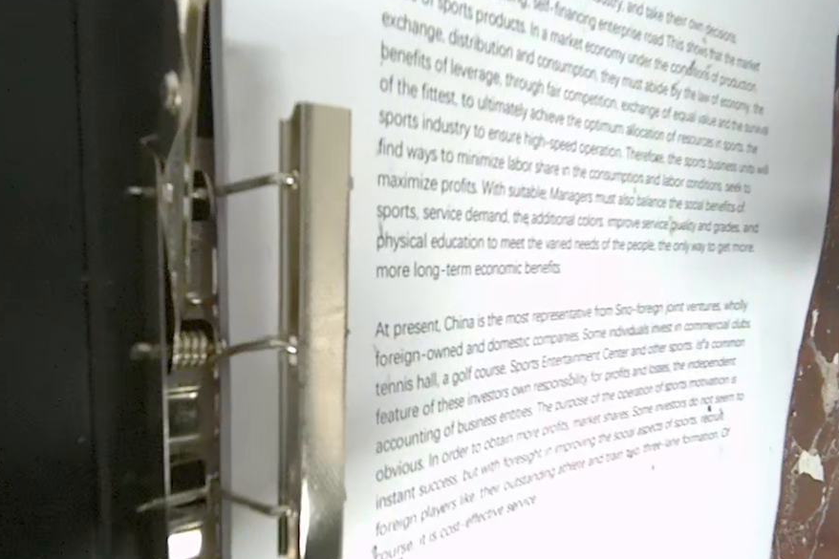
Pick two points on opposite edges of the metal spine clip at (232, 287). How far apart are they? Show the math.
True span: about 3.2 cm
Edge pixels: (159, 286), (346, 290)
Span in pixels = sqrt((346 - 159)^2 + (290 - 286)^2) = 187 px
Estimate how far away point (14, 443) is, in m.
0.101
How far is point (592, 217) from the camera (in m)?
0.165
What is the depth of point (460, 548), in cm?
15.5
